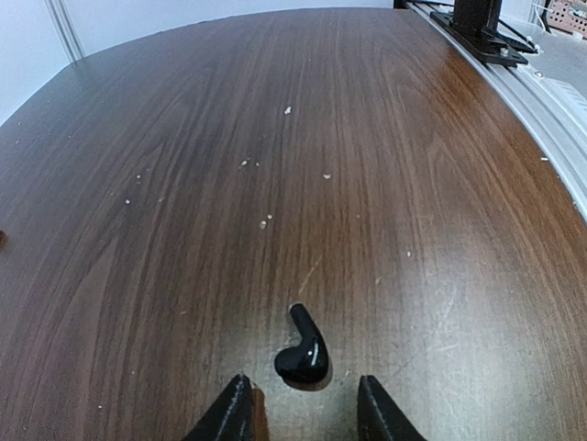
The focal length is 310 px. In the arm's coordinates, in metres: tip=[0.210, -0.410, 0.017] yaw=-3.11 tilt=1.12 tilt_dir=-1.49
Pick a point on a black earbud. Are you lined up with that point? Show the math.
Black earbud: pixel (303, 354)
Where the gripper would land if it went straight down: (306, 393)
Error right in the image ≈ -0.001 m
Error up in the image ≈ 0.013 m
Image right, in the arm's axes = (cos(yaw), sin(yaw)) = (cos(-3.11), sin(-3.11)) = (-1.000, -0.032)
Image up, in the arm's axes = (-sin(yaw), cos(yaw)) = (0.032, -1.000)
Move = error right × image right + error up × image up = -0.001 × (-1.000, -0.032) + 0.013 × (0.032, -1.000) = (0.001, -0.013) m
Target = tip + move = (0.210, -0.410) + (0.001, -0.013) = (0.211, -0.423) m
Length of the move = √(0.001² + (-0.013)²) = 0.013 m
Lined up (within 0.02 m)? 0.013 < 0.02, so yes
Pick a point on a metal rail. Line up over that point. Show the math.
Metal rail: pixel (529, 92)
Where the gripper would land if it went straight down: (306, 393)
Error right in the image ≈ 0.217 m
Error up in the image ≈ 0.224 m
Image right, in the arm's axes = (cos(yaw), sin(yaw)) = (cos(-3.11), sin(-3.11)) = (-1.000, -0.032)
Image up, in the arm's axes = (-sin(yaw), cos(yaw)) = (0.032, -1.000)
Move = error right × image right + error up × image up = 0.217 × (-1.000, -0.032) + 0.224 × (0.032, -1.000) = (-0.210, -0.231) m
Target = tip + move = (0.210, -0.410) + (-0.210, -0.231) = (0.000, -0.641) m
Length of the move = √((-0.210)² + (-0.231)²) = 0.312 m
Lined up to begin with (within 0.02 m)? 0.312 ≥ 0.02, so no
